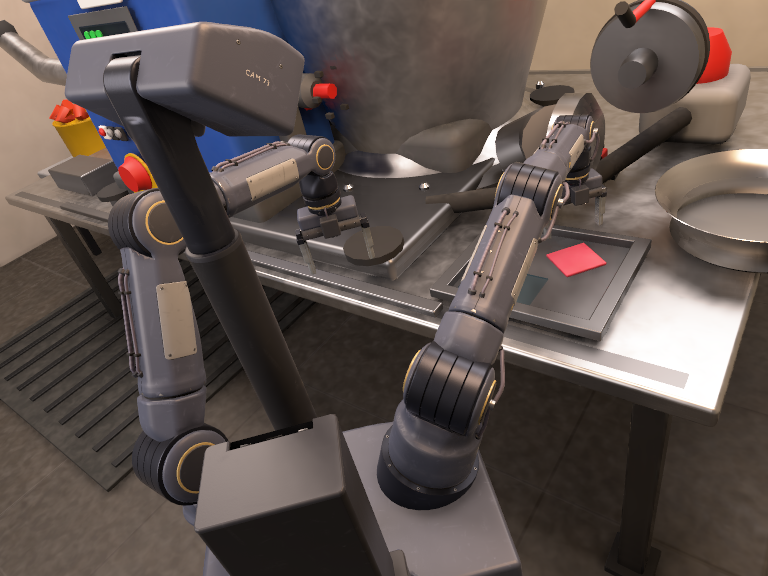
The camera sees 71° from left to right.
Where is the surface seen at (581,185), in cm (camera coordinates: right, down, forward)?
(41.8, -21.7, 113.4)

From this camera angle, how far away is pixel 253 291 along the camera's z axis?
518 millimetres

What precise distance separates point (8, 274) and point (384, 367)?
126.40 inches

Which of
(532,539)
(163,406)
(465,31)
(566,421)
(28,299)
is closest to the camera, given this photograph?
(163,406)

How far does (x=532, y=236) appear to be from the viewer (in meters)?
0.818

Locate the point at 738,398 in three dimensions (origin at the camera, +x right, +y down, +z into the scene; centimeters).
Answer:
(124.0, 38.7, 187.7)

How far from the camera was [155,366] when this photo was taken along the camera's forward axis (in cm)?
72.4

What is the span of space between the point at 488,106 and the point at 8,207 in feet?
12.846

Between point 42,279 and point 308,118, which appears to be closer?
point 308,118

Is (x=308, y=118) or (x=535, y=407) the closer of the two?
(x=308, y=118)

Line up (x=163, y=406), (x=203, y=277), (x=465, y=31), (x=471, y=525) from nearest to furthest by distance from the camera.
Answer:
(x=203, y=277), (x=163, y=406), (x=471, y=525), (x=465, y=31)

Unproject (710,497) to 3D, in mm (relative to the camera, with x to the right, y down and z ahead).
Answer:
(990, 636, 1627)

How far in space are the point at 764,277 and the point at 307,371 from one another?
6.704 ft

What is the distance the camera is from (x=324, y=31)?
4.784 ft

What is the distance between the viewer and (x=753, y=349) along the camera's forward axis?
2031mm

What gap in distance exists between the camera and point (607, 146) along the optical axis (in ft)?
5.717

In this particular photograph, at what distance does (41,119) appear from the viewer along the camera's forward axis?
13.314 feet

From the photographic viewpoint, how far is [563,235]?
1362mm

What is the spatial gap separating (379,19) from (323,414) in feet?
4.896

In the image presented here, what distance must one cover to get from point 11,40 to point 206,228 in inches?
98.04

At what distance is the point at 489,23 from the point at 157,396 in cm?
126.5

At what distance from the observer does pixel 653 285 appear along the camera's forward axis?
117.4 centimetres
